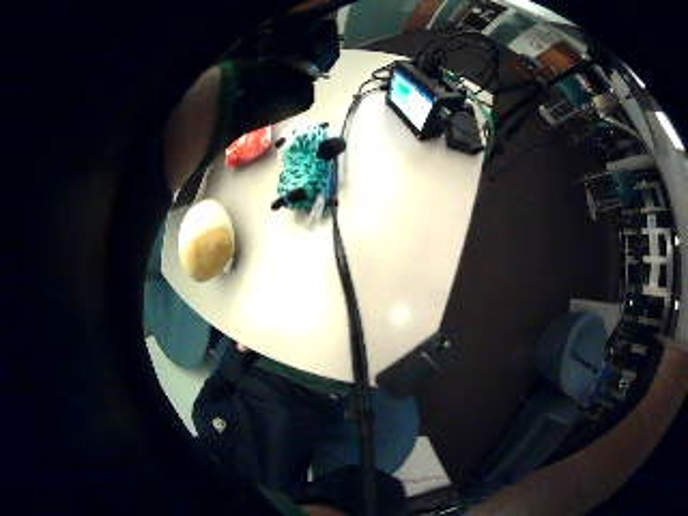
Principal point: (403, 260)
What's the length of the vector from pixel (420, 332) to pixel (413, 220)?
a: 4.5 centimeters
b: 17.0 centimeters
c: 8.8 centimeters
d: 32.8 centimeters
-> b: 17.0 centimeters
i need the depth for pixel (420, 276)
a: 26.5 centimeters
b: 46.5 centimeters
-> a: 26.5 centimeters
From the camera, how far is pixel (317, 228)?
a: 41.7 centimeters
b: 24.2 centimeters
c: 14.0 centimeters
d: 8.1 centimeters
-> b: 24.2 centimeters
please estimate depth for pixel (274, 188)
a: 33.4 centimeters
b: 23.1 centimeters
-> b: 23.1 centimeters
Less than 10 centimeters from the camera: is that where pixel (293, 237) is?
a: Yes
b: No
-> b: No
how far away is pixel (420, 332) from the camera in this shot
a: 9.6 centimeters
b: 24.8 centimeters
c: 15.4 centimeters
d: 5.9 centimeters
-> b: 24.8 centimeters
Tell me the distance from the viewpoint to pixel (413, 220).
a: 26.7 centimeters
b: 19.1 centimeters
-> a: 26.7 centimeters
